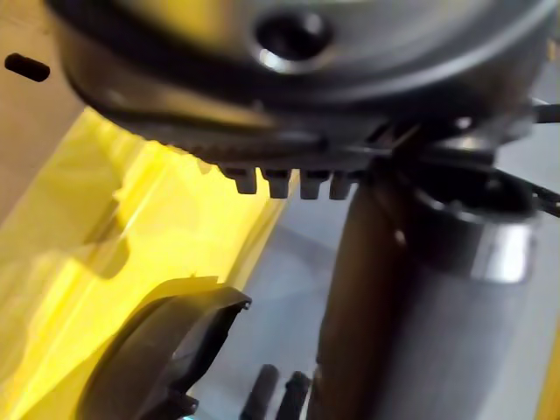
Camera-to-surface at column 470, row 335 range? [m]
Answer: About 0.046 m.
Guess how far the surface at column 12, row 258 is from the lens. [m]
Answer: Roughly 0.118 m from the viewpoint.
depth of the surface at column 93, row 284
[m]
Answer: Close to 0.138 m.
Distance of the surface at column 366, row 117 from the lens? [m]
Answer: I'd estimate 0.048 m.
For the log: distance between the surface at column 93, row 284 and the surface at column 143, row 90? [m]
Answer: Roughly 0.132 m in a straight line.
